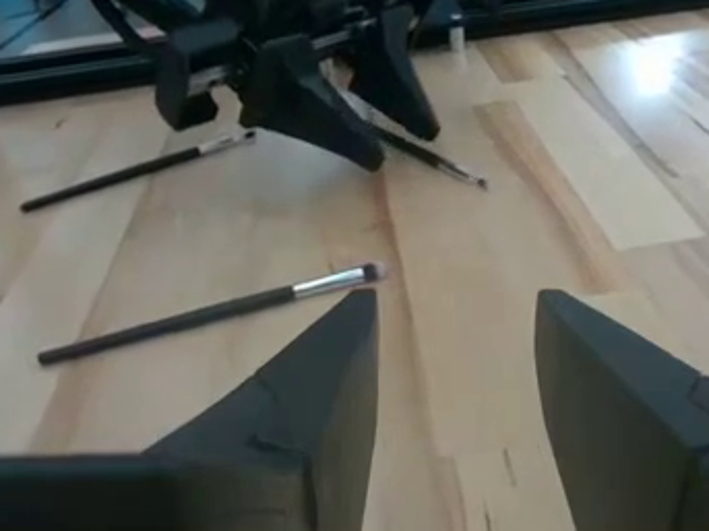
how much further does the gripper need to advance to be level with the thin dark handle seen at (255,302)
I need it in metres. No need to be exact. Ignoring sideways offset, the thin dark handle seen at (255,302) is ahead of the fingertips along the tool axis by 0.16 metres.
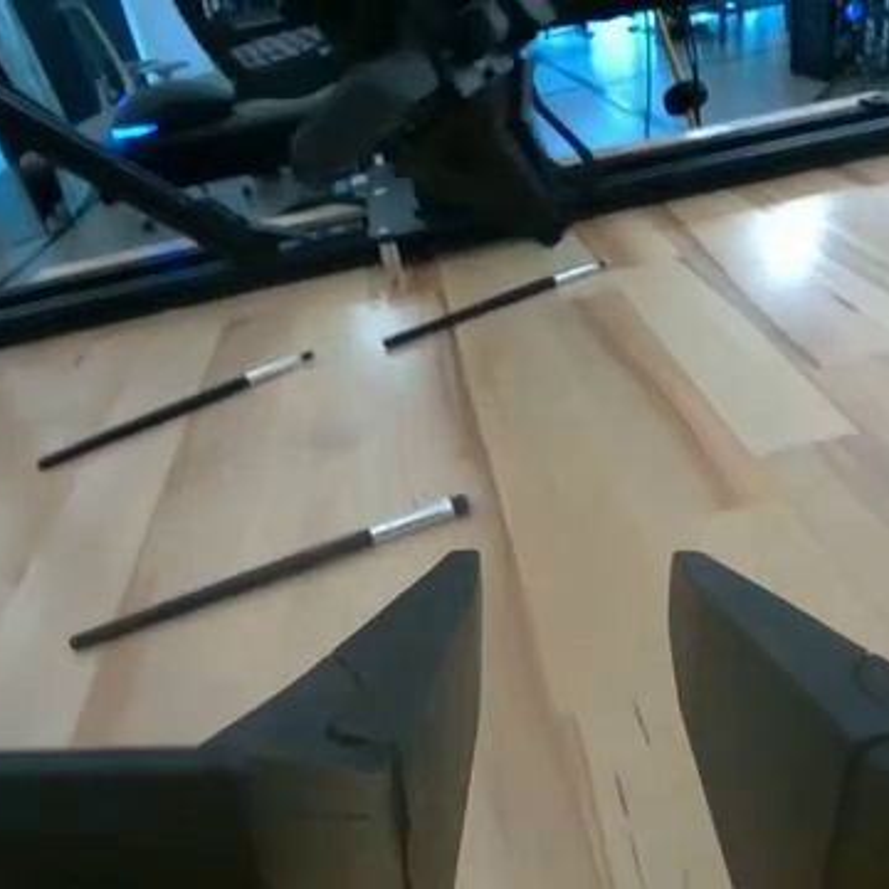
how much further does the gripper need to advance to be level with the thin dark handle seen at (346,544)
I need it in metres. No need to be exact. Ignoring sideways offset, the thin dark handle seen at (346,544) is ahead of the fingertips along the tool axis by 0.16 metres.
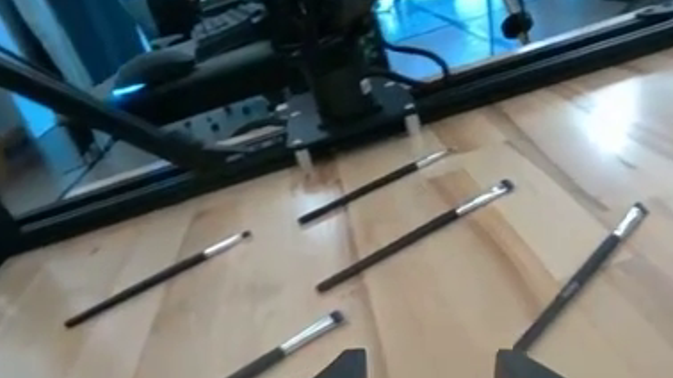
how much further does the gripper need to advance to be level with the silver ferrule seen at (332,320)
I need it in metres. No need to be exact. Ignoring sideways offset, the silver ferrule seen at (332,320) is ahead of the fingertips along the tool axis by 0.18 metres.
